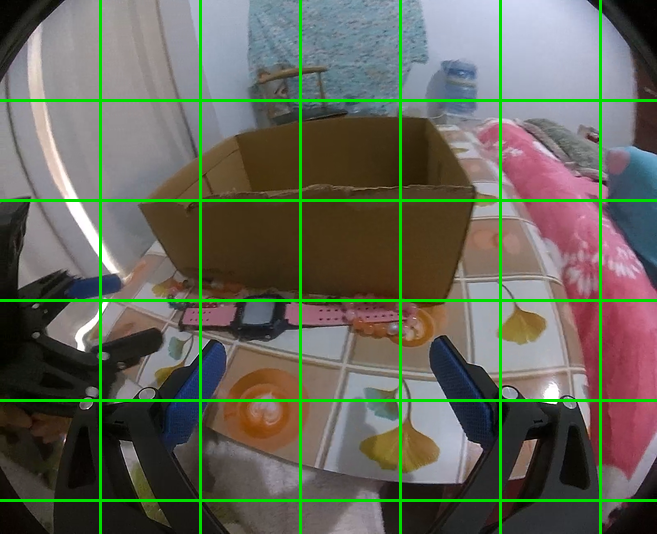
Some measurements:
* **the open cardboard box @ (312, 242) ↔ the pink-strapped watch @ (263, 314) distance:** 7.6 centimetres
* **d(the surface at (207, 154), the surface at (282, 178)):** 14.9 centimetres
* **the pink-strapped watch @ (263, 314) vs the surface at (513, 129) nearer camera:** the pink-strapped watch @ (263, 314)
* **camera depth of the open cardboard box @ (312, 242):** 19.2 centimetres
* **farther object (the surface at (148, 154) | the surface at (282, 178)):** the surface at (148, 154)
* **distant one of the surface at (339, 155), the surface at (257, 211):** the surface at (339, 155)
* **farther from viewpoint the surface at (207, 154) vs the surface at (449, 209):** the surface at (207, 154)
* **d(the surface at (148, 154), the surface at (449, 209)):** 162.4 centimetres
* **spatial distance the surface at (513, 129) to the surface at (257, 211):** 68.0 centimetres
